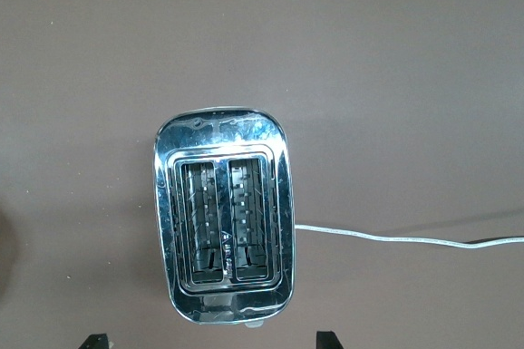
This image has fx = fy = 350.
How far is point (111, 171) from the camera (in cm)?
56.2
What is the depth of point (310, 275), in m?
0.593
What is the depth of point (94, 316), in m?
0.598
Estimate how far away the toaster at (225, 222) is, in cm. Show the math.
Actual size ≈ 24.7 cm
Edge pixels: (217, 108), (233, 322)
Size in the image = √((233 - 217)² + (322 - 108)²) = 215 px
Distance from the camera = focal length · actual size / size in the image = 350 · 24.7 / 215 = 40.2 cm
